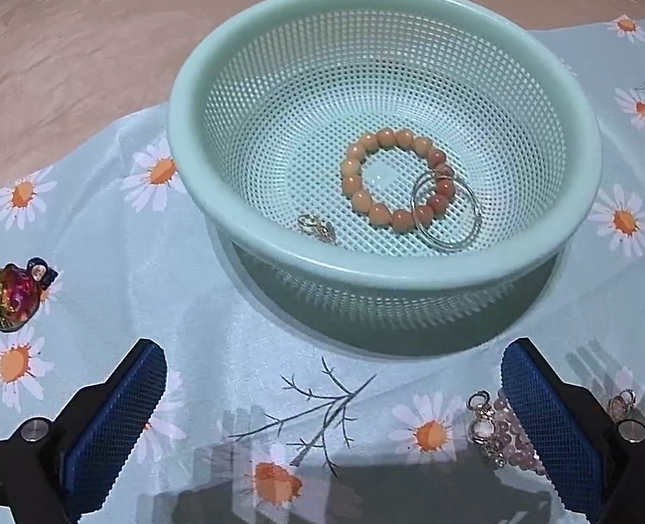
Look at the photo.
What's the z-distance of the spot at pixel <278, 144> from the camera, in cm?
25.4
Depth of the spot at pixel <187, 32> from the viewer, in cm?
33.7
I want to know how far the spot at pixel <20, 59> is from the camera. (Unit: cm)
38.1
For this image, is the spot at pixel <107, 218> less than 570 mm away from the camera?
Yes
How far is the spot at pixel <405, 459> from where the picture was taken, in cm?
17.2
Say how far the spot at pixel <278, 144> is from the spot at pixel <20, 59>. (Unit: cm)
41.9
